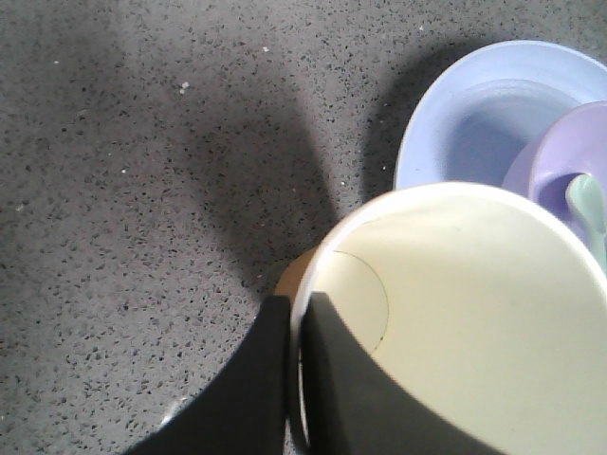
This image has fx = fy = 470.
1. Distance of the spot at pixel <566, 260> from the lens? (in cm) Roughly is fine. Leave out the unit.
13
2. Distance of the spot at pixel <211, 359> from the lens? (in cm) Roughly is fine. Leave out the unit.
23
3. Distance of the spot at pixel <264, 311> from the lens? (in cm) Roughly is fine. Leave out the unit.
11
